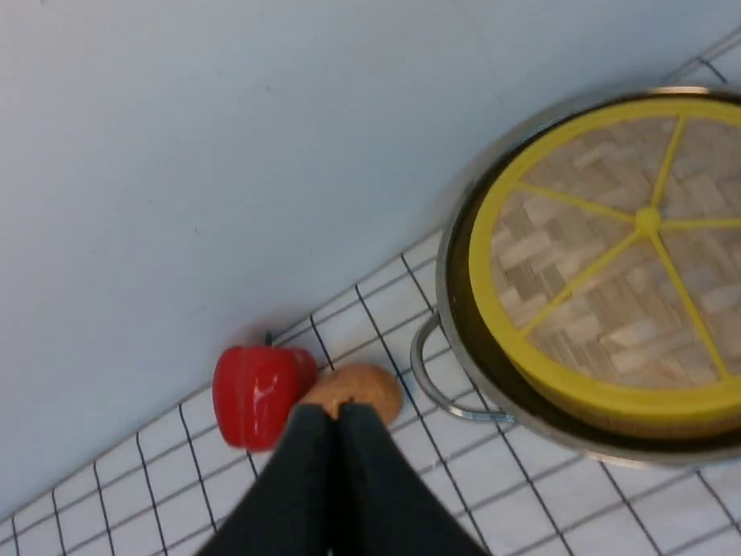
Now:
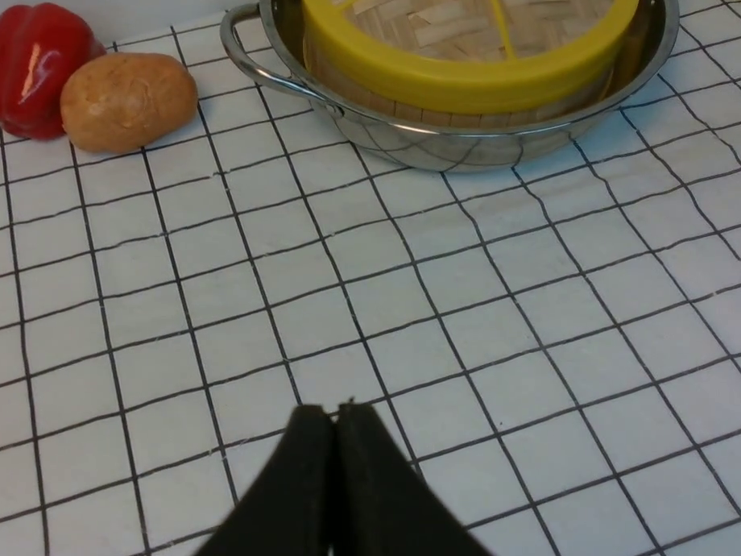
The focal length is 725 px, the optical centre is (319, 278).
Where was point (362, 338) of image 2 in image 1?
out of view
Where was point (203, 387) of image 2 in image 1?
out of view
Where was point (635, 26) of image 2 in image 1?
out of view
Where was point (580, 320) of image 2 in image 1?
out of view
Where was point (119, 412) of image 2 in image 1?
out of view
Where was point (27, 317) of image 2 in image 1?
out of view
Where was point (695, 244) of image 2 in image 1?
out of view
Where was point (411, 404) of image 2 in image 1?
out of view
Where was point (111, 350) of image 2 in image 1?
out of view
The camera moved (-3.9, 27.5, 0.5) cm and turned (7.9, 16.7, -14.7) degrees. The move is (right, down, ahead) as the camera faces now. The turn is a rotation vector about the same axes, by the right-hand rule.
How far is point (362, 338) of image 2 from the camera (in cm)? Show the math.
Same point in image 1: out of view, so can't triangulate
Depth ≈ 41.8 cm
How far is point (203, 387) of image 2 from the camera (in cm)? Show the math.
Same point in image 1: out of view, so can't triangulate
Depth ≈ 40.5 cm
